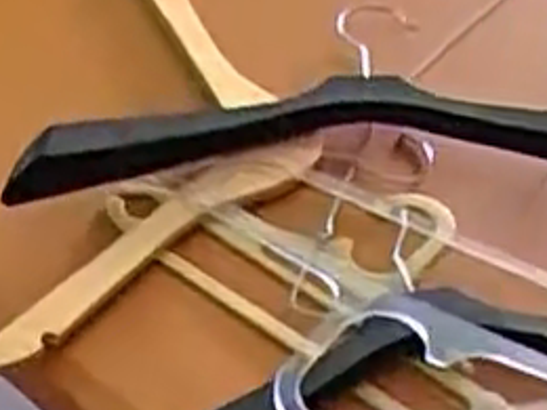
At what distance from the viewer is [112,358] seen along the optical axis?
2.331ft

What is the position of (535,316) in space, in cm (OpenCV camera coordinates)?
(13.9, 6.0, 71.7)

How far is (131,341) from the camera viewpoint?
719 mm

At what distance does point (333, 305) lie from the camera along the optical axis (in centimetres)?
73.0

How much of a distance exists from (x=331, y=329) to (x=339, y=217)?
91 mm

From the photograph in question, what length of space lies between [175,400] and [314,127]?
0.222 meters

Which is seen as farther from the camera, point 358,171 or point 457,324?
point 358,171

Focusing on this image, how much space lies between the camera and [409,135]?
2.721 ft

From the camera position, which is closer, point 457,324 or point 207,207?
point 457,324

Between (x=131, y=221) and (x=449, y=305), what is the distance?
196 mm

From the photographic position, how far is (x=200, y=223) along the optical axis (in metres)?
0.786

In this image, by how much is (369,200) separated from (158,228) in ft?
0.408

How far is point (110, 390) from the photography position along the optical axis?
69.7 centimetres

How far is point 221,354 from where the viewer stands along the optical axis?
28.19 inches

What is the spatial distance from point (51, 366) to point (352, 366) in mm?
159

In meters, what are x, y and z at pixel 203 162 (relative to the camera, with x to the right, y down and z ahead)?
(-0.042, -0.024, 0.795)

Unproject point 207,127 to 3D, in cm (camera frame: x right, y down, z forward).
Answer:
(-4.0, -4.6, 81.1)

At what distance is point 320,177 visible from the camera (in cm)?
79.8

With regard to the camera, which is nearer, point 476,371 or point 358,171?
point 476,371

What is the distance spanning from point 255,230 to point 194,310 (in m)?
0.070

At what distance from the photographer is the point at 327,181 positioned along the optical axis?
2.621ft
